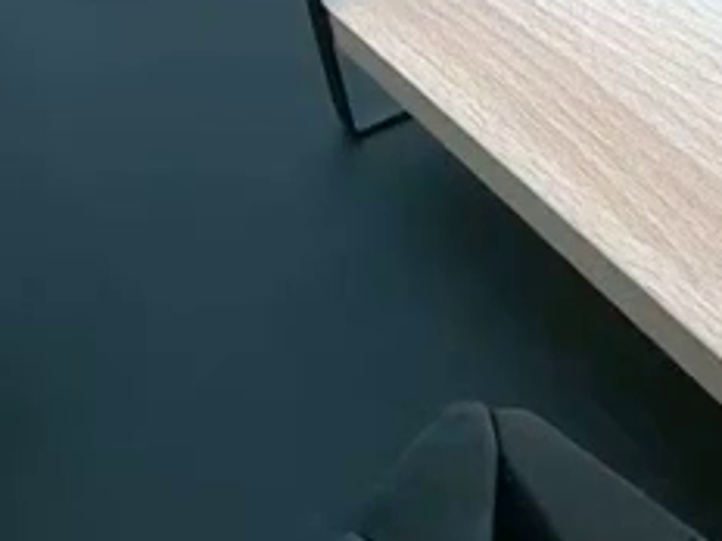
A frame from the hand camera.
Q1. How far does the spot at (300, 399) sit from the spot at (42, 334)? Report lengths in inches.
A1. 3.2 inches

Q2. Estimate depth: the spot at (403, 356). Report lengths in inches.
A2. 9.9 inches

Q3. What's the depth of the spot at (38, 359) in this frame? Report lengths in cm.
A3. 27.3 centimeters

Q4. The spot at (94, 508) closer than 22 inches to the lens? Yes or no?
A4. yes

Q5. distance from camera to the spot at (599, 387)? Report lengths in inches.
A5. 9.1 inches

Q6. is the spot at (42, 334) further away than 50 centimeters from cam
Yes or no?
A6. no

